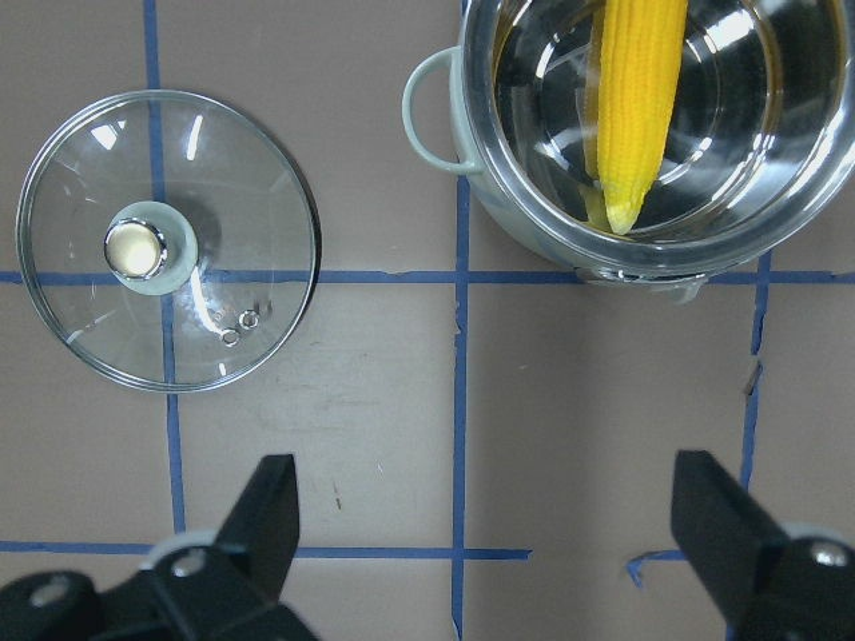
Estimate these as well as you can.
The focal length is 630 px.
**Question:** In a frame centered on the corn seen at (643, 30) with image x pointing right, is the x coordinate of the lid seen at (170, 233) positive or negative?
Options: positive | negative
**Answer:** negative

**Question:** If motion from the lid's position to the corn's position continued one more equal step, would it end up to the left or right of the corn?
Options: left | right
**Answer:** right

